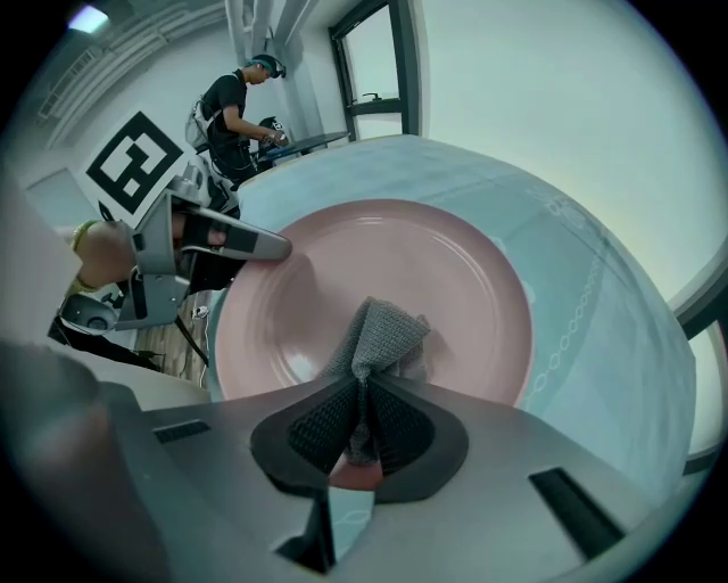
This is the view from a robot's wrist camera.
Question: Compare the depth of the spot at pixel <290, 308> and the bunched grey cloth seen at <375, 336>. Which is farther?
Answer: the spot at pixel <290, 308>

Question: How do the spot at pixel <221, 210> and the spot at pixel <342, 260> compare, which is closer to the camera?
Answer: the spot at pixel <342, 260>

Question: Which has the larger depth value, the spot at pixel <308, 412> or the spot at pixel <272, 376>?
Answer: the spot at pixel <272, 376>

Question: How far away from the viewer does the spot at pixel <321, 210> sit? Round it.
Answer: 20 cm

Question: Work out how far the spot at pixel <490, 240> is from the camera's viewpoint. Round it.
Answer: 14 cm

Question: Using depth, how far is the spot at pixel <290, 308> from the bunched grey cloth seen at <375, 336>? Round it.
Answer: 9 cm

